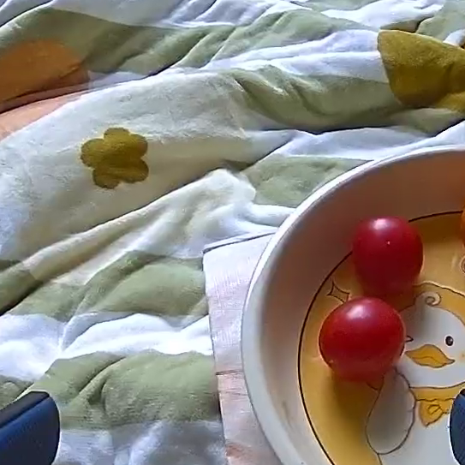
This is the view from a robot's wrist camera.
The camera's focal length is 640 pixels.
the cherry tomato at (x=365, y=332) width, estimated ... 3 centimetres
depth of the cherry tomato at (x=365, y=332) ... 22 centimetres
